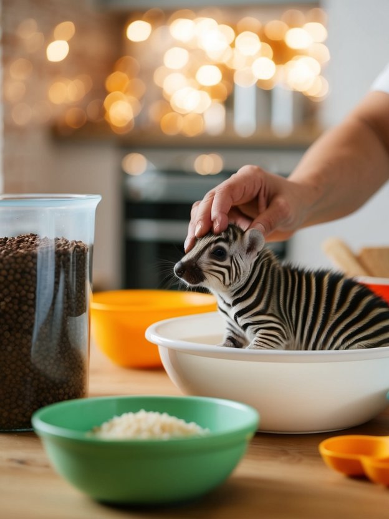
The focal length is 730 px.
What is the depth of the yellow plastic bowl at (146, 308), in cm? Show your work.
Edges: (90, 309), (216, 309)
Physical size ≈ 19.1 cm
Size in the image = 216 - 90 = 126 px
Depth = focal length × physical size / size in the image = 730 × 19.1 / 126 = 110.7 cm
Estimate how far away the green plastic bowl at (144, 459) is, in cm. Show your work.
Edges: (34, 429), (257, 429)
Physical size ≈ 17.5 cm
Size in the image = 257 - 34 = 223 px
Depth = focal length × physical size / size in the image = 730 × 17.5 / 223 = 57.3 cm
